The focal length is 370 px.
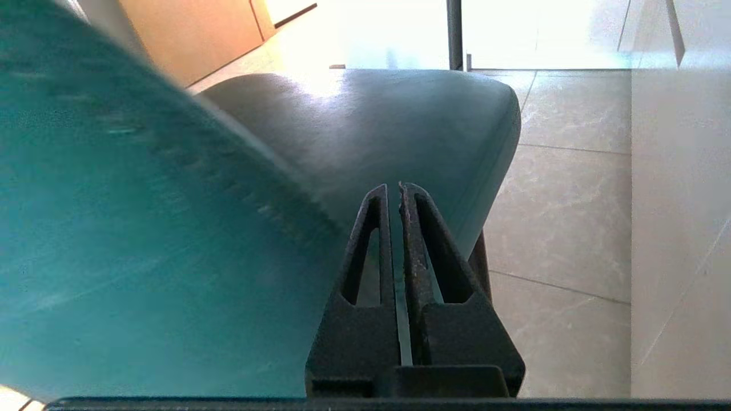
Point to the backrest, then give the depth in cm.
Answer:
(114, 229), 12.1 cm

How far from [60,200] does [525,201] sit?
1084 millimetres

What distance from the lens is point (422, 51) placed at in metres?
1.715

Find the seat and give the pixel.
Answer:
[370,120]

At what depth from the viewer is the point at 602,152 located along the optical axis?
1139 millimetres

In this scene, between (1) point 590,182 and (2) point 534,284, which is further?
(1) point 590,182

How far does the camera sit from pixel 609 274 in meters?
0.817

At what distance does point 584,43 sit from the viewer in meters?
1.470

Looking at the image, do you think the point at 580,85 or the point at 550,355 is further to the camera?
the point at 580,85

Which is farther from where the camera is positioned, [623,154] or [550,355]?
[623,154]

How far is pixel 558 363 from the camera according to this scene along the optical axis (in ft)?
2.282

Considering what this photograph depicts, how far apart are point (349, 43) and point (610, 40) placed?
1.157 metres

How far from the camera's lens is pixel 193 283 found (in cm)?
13.1

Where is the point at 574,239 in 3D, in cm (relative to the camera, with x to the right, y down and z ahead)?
(51.9, 7.8, 90.9)

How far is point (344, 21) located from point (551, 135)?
1140 millimetres

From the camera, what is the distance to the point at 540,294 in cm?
81.5

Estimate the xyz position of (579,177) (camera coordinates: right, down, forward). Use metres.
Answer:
(0.629, -0.090, 1.075)

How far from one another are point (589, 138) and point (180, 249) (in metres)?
1.376

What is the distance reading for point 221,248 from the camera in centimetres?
12.5
